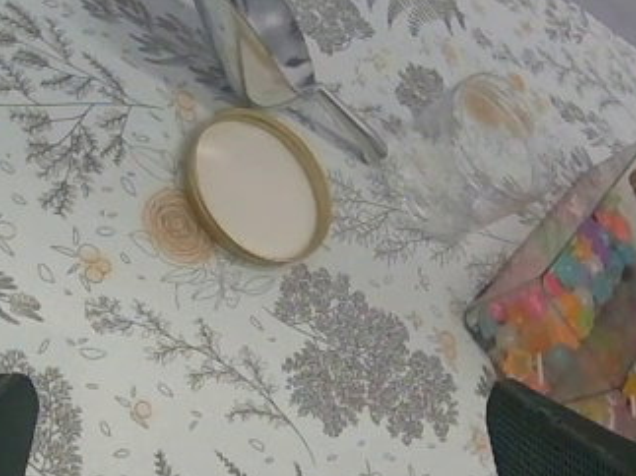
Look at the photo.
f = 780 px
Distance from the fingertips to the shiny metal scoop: 28.2 cm.
